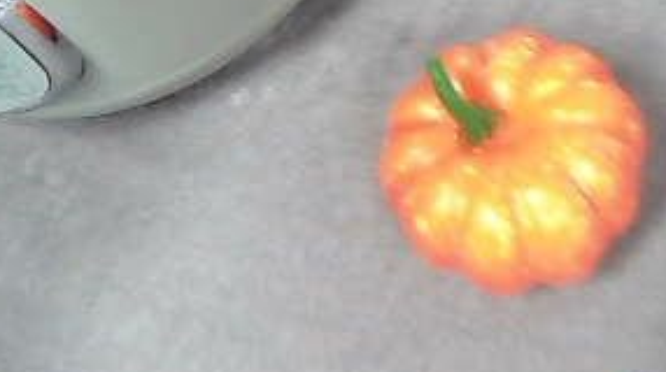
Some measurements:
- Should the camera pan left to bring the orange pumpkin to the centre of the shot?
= no
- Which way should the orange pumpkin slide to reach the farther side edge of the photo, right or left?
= left
